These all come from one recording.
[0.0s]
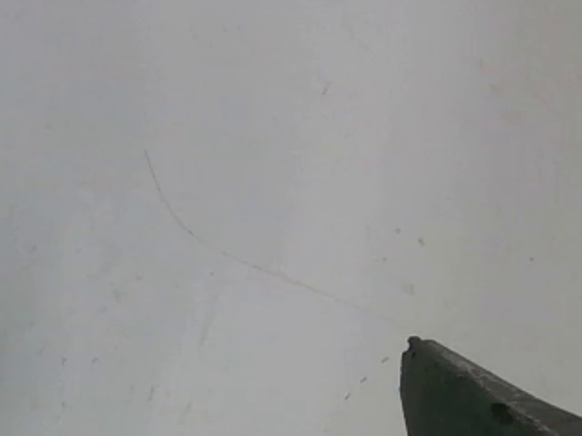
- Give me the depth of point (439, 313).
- Roughly 35.8 cm.
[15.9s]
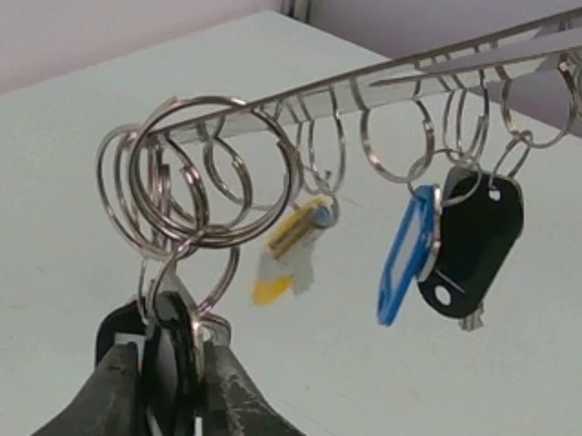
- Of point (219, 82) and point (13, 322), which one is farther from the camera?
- Point (219, 82), I'd say.
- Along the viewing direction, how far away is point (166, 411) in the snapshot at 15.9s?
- I'd say 12.7 cm.
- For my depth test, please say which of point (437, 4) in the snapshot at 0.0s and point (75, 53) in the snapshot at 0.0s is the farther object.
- I think point (437, 4) in the snapshot at 0.0s.
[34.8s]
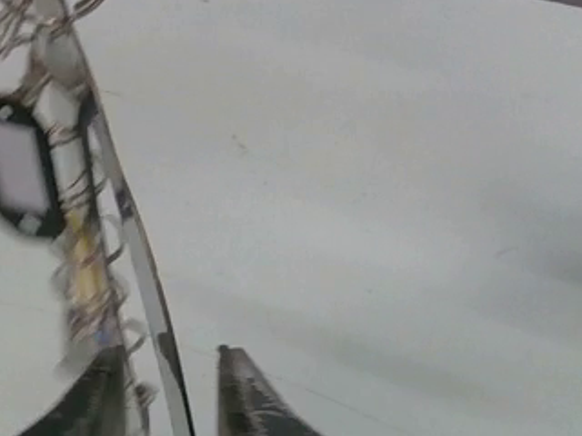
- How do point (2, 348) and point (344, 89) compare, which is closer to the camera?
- Point (2, 348), I think.
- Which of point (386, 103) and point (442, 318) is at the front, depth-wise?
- The closer one is point (442, 318).
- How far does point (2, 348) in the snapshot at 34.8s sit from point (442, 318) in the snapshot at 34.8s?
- That's roughly 26.5 cm.
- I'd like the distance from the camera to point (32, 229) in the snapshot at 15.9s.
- It's about 53.5 cm away.
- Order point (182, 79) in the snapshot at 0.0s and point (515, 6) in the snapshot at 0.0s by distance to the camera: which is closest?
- That's point (182, 79) in the snapshot at 0.0s.
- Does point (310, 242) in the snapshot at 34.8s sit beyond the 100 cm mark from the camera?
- no
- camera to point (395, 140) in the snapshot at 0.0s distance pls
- 39.4 cm from the camera.
